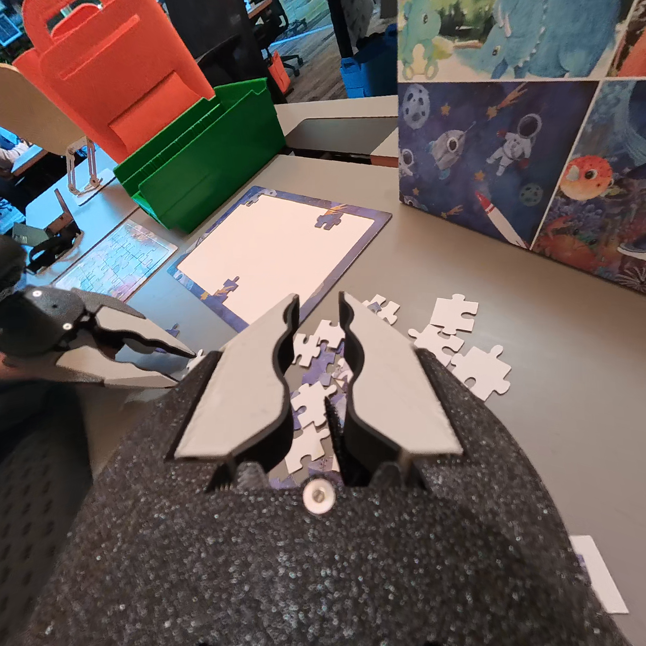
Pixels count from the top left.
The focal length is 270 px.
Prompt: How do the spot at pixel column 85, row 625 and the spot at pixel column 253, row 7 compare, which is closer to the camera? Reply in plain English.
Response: It looks like the spot at pixel column 85, row 625 is nearer.

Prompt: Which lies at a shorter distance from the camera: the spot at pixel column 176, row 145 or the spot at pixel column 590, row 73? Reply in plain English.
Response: The spot at pixel column 590, row 73 is the nearer one.

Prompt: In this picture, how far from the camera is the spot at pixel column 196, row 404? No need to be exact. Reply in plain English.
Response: Close to 0.07 meters.

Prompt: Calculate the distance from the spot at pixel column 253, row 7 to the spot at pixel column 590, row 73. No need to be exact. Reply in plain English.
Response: About 3.78 meters apart.

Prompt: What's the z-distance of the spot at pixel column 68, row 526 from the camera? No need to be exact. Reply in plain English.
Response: It's 0.23 meters away.

